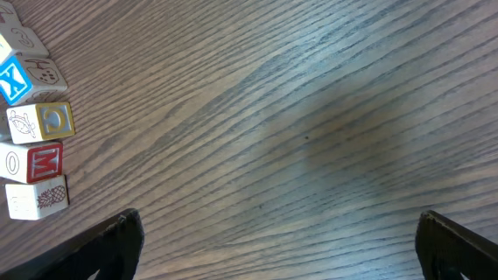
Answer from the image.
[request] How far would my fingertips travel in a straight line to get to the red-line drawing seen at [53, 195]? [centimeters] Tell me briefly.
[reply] My estimate: 25 cm.
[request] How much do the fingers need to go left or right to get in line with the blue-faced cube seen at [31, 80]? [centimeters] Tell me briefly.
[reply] Best guess: 19 cm left.
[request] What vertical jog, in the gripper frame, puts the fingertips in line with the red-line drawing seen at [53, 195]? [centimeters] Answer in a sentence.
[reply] The gripper should go 9 cm down.
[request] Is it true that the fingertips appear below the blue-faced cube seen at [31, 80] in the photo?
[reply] Yes.
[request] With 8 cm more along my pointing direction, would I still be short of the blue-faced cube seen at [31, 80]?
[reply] Yes.
